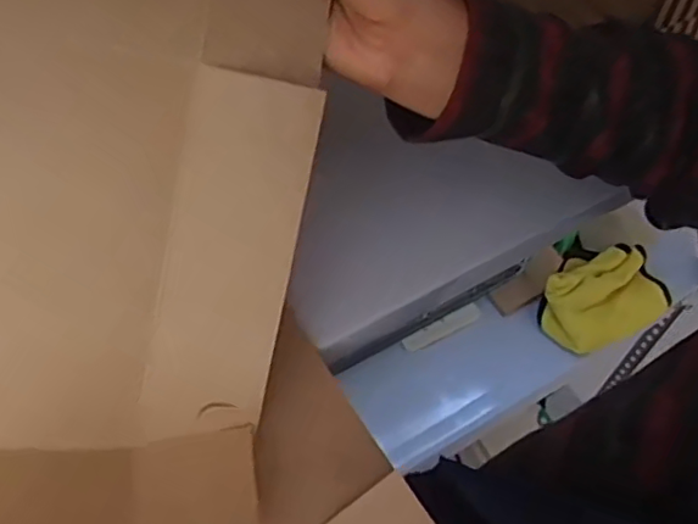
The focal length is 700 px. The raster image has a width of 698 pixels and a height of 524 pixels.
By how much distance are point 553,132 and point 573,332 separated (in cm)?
50.4

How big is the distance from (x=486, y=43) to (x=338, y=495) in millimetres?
227

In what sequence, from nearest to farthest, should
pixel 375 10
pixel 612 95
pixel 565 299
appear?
pixel 375 10 < pixel 612 95 < pixel 565 299

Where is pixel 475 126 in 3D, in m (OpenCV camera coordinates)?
(0.063, -0.067, 0.343)

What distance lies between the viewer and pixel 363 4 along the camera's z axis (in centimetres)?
30.3

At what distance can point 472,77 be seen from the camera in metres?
0.32

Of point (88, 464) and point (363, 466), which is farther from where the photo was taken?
point (363, 466)

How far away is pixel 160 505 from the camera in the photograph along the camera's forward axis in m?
0.32

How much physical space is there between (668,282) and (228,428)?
0.70 m

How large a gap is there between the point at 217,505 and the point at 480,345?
25.37 inches

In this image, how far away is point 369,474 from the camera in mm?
355

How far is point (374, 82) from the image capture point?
12.58 inches

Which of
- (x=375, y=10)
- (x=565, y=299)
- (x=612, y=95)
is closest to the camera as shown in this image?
(x=375, y=10)

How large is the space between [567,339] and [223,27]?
2.080 ft

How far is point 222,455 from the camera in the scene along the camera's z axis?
334 mm

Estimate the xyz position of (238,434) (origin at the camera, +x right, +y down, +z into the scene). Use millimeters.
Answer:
(-54, 84, 338)

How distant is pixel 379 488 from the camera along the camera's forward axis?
0.34 metres

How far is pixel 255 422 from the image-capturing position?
34.1cm

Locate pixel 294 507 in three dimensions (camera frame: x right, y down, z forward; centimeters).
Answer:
(-2.7, 11.9, 33.7)

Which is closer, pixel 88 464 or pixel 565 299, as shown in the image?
pixel 88 464

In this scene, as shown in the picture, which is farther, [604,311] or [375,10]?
[604,311]

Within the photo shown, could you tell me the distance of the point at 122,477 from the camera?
0.32 metres
